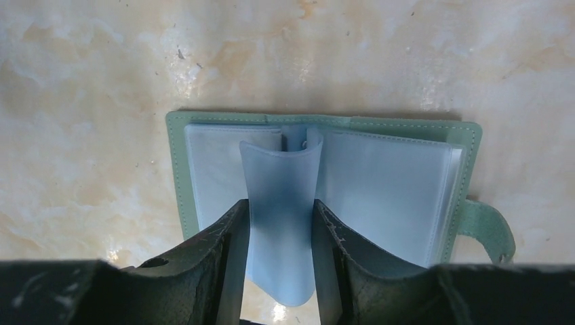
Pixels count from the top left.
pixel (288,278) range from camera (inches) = 6.0
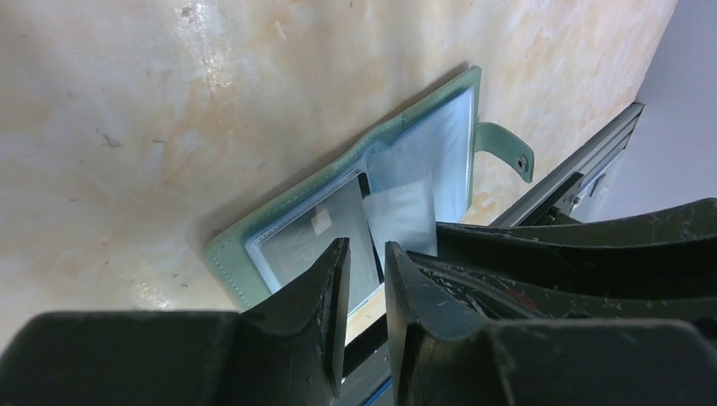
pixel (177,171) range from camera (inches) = 4.4
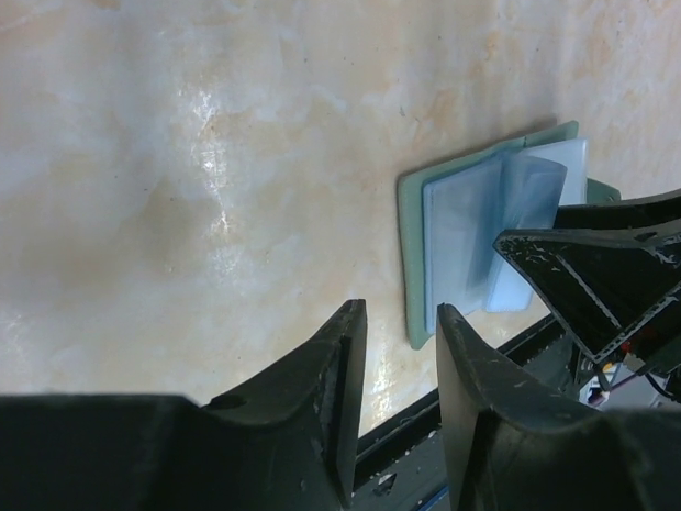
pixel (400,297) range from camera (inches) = 10.2
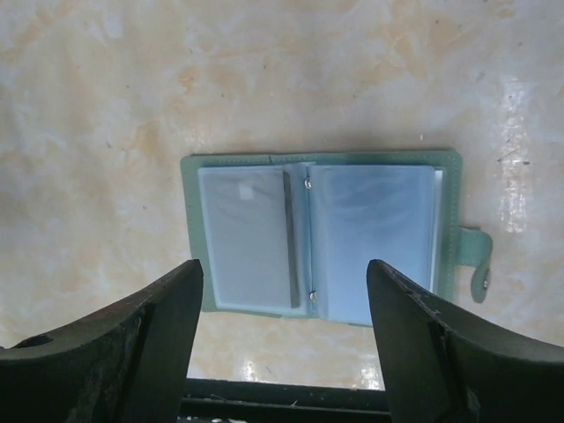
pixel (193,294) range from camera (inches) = 5.2
